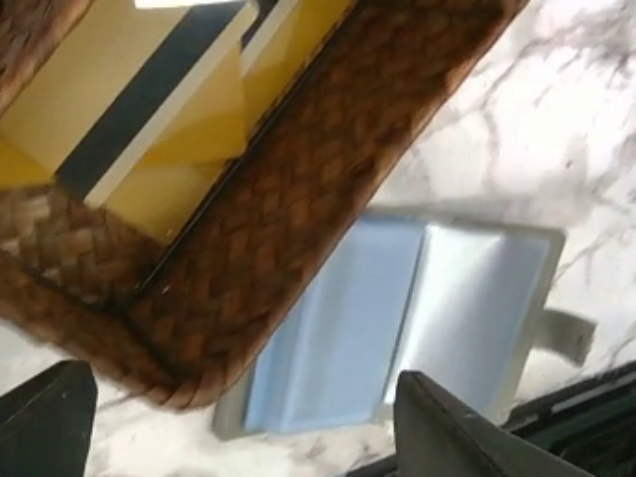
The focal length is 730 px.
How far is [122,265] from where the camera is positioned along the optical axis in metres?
0.254

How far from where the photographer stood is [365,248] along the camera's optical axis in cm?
29.9

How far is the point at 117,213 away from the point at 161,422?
0.093 metres

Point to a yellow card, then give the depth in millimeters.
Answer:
[113,76], 229 millimeters

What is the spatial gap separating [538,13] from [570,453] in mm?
272

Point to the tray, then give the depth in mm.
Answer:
(281, 213), 229 mm

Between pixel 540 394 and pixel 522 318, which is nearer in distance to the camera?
pixel 522 318

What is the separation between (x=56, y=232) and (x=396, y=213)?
14.9cm

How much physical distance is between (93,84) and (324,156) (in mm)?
76

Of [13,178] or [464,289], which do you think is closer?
[13,178]

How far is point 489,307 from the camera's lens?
12.94 inches

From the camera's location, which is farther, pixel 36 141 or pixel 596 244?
pixel 596 244

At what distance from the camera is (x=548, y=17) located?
337 mm

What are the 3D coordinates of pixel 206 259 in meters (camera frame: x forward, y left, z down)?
(0.241, 0.038, 0.007)

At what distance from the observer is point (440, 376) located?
337mm

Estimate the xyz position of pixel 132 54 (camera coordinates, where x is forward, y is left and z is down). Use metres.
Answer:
(0.230, 0.059, -0.058)

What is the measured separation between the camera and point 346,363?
0.313m

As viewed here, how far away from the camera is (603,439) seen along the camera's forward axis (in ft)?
1.551

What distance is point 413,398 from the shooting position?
0.430 feet
